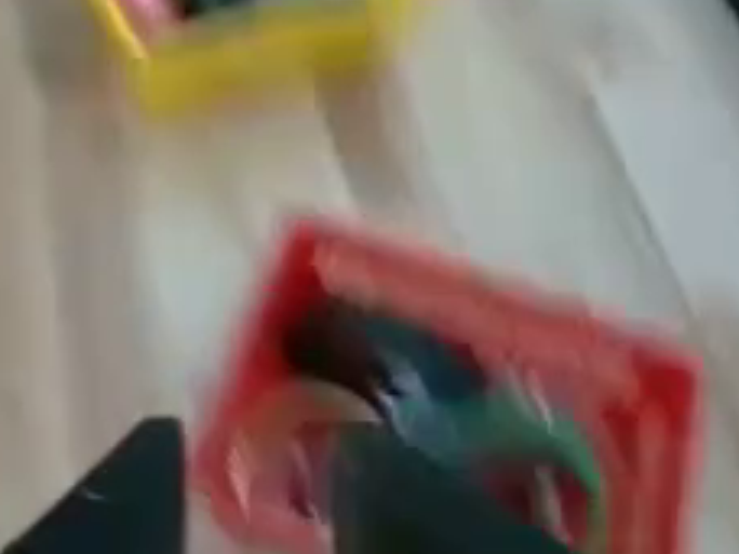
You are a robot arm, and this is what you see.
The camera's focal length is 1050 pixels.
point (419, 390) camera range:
37.4 cm.
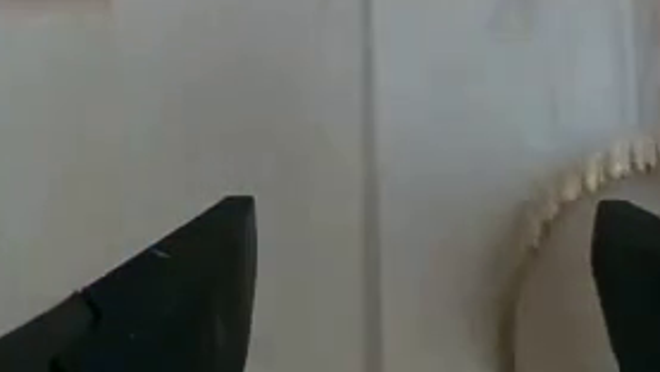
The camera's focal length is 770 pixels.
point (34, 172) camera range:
13.0 cm.
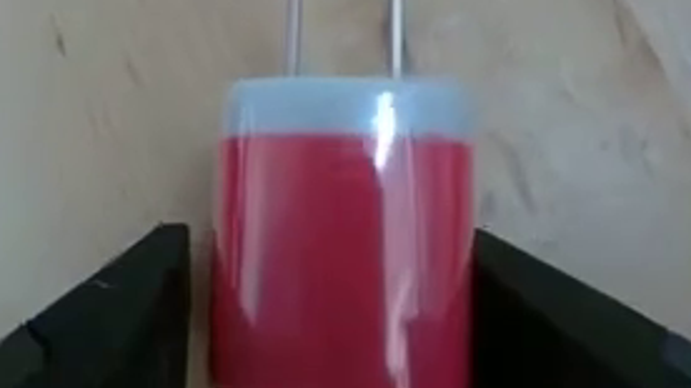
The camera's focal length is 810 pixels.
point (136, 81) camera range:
11.6 cm.
